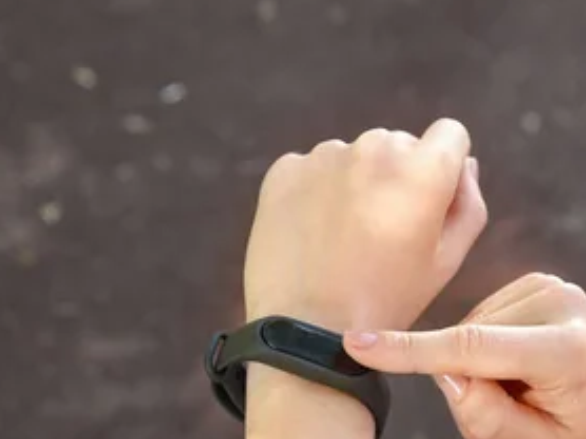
The spot at <76, 372> is further than the black fitness tracker at <291, 359> by how much? I need it in centimetres. Use a full sentence.
Seen from the camera, the spot at <76, 372> lies further off than the black fitness tracker at <291, 359> by about 36.3 centimeters.
how far is the spot at <76, 372> from the black fitness tracker at <291, 359> in real life
I need it in centimetres. Use a full sentence.
Between the black fitness tracker at <291, 359> and the spot at <76, 372>, the distance is 38.9 centimeters.
Please tell me the depth of the spot at <49, 340> as seen from the camera. I need it in centimetres. Use a full sentence.
The image puts the spot at <49, 340> at a depth of 112.0 centimeters.
